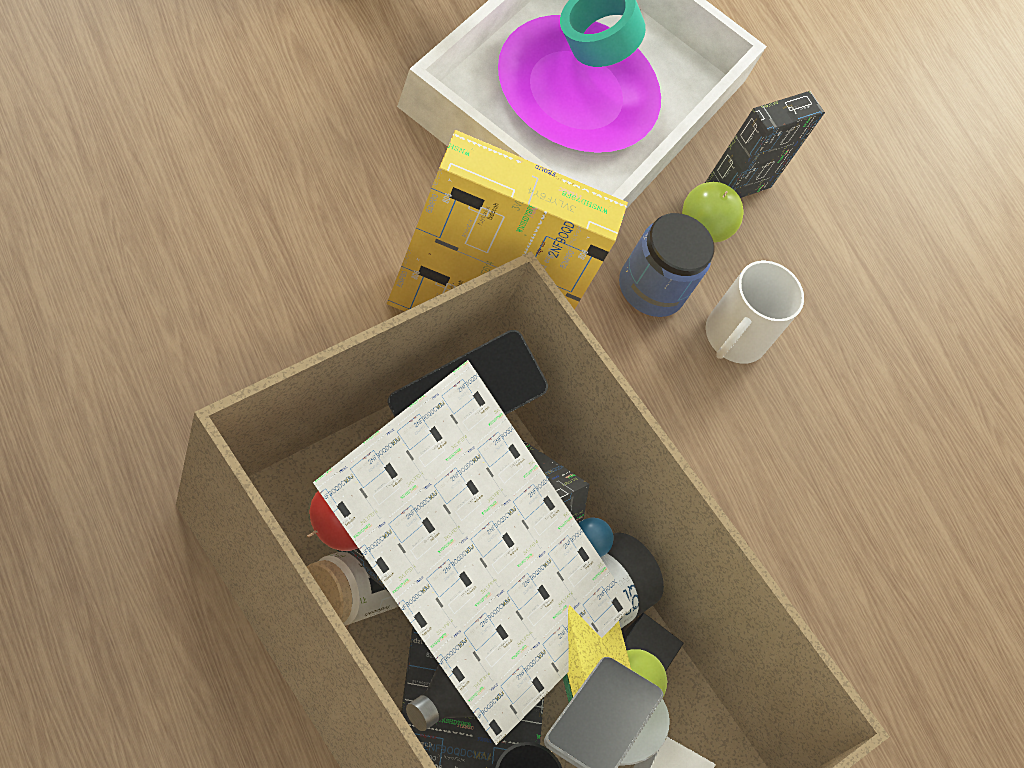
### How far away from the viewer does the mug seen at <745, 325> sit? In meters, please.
1.81 meters

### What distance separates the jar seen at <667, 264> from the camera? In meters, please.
1.80 meters

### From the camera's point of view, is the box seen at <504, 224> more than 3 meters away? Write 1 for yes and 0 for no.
0

